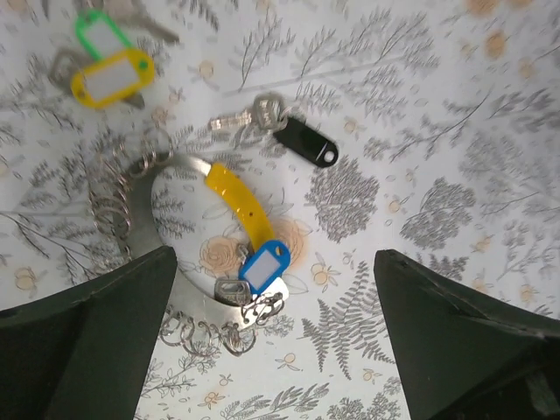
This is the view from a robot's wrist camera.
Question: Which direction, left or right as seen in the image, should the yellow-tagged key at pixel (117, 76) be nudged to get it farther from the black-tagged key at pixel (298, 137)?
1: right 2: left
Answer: 2

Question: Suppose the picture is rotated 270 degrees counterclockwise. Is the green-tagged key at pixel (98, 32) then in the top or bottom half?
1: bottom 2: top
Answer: 2

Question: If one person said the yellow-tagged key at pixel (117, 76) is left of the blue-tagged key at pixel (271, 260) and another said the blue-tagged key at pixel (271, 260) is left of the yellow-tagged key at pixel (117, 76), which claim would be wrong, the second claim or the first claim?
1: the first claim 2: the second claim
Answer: 2

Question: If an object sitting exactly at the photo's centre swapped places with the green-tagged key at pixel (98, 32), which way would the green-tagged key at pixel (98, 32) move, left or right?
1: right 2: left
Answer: 1

